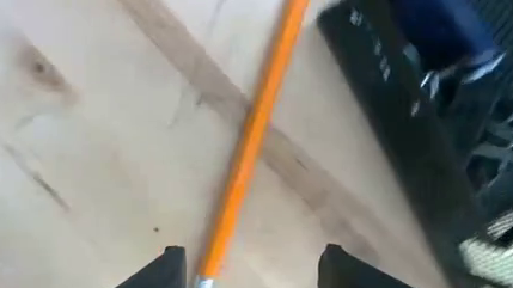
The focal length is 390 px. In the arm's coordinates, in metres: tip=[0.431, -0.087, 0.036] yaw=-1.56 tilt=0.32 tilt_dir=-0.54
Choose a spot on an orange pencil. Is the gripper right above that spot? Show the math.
Orange pencil: at (249, 144)
Spot straight below the gripper: (230, 238)
Gap right in the picture ≈ 0.007 m
Gap up in the picture ≈ 0.037 m
Picture right, in the arm's axes = (cos(yaw), sin(yaw)) = (cos(-1.56), sin(-1.56)) = (0.011, -1.000)
Picture up, in the arm's axes = (-sin(yaw), cos(yaw)) = (1.000, 0.011)
Move = gap right · picture right + gap up · picture up = 0.007 · (0.011, -1.000) + 0.037 · (1.000, 0.011) = (0.037, -0.007) m
Target = tip + move = (0.431, -0.087) + (0.037, -0.007) = (0.468, -0.094) m
Distance to move = √(0.037² + (-0.007)²) = 0.038 m
Lined up (within 0.02 m)? 0.038 ≥ 0.02, so no
